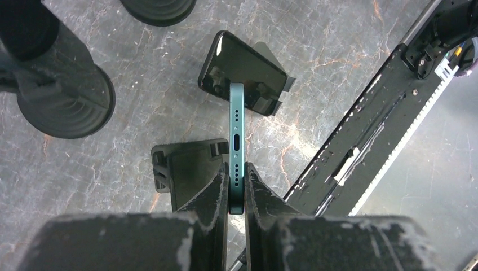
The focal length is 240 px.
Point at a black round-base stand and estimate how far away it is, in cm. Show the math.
Pixel: (158, 12)
Opposite edges: (129, 13), (190, 13)
Size in the image = 190 - 129 = 61 px
Physical size ≈ 8.3 cm
Depth = focal length × physical size / size in the image = 240 × 8.3 / 61 = 32.7 cm
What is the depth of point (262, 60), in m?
0.32
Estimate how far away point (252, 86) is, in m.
0.32
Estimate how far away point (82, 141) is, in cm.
33.6
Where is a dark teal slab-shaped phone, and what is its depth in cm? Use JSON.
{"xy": [236, 99], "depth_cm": 12.4}
